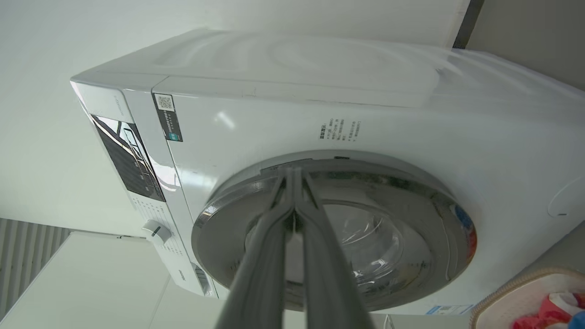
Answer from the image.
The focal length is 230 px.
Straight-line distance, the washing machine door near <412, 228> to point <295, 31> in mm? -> My estimate is 675 mm.
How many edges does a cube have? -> A cube has twelve edges.
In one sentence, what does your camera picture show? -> It shows a white front-loading washing machine seen at a tilt, with my gripper in front of its round door.
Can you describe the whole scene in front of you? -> A white front-loading washing machine fills most of the view, tilted because of the camera's angle, with a round silver-rimmed door, a dark display panel and a knob. My gripper's dark, blurry fingers reach up in front of the door. Pale walls surround the machine, and in the bottom right corner there is a light-coloured container with red and blue items that look like fabric.
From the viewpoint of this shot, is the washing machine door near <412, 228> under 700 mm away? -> yes
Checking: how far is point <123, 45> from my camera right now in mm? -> About 812 mm from the camera.
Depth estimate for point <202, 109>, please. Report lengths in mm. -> Roughly 275 mm.
